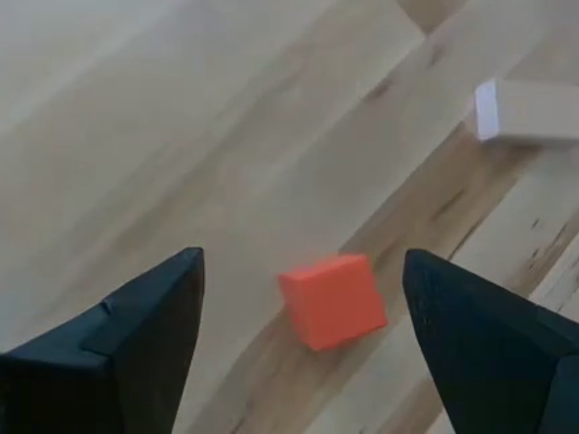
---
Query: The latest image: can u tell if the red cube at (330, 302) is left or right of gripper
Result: Confirmed: right.
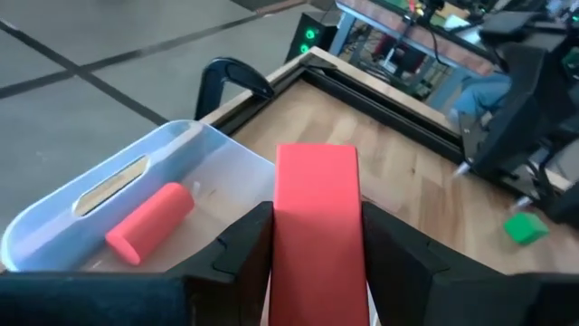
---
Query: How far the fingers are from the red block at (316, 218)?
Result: Close to 1.4 centimeters.
